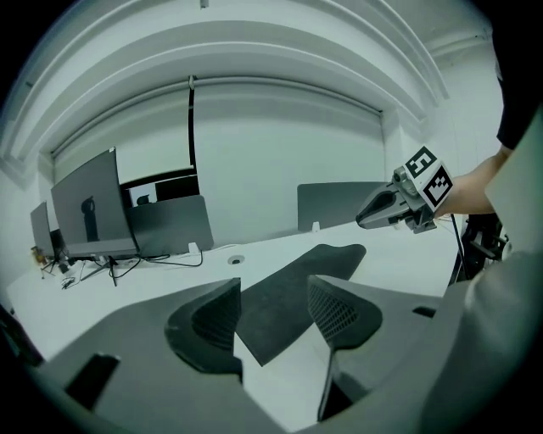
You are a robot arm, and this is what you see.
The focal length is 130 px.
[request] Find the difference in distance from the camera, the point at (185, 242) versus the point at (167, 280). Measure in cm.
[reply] 15.4 cm
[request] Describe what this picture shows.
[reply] A wide-angle view past a gripper's two jaws shows a white table with a dark mat, monitors and cables on the left, grey divider panels behind, and a person's arm at the right by another gripper with black-and-white square markers.
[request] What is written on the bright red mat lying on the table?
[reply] The mat on the table is dark grey or black, not bright red, and no writing is visible on it.
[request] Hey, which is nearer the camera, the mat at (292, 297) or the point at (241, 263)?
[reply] The mat at (292, 297)
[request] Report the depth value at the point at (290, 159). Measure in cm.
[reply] 81.8 cm
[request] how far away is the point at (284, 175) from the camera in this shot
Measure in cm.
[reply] 83.3 cm
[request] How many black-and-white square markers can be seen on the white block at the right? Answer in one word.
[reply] Two
